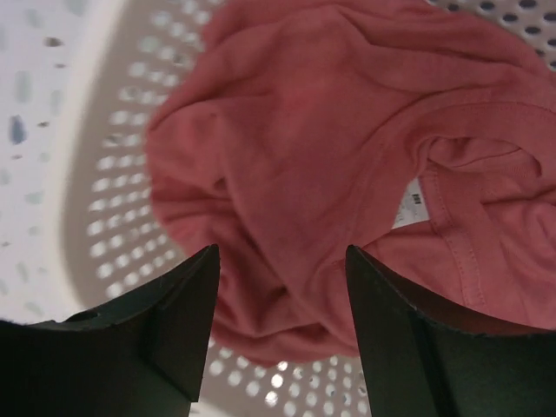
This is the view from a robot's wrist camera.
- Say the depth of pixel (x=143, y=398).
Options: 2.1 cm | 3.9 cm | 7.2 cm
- 7.2 cm
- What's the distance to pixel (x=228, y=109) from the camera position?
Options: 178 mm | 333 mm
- 178 mm
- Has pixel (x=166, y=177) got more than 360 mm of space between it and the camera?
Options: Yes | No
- No
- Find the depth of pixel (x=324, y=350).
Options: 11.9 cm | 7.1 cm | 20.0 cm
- 20.0 cm
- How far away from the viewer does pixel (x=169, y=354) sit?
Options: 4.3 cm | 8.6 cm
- 8.6 cm
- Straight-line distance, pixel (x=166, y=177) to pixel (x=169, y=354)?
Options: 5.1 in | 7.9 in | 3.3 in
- 5.1 in
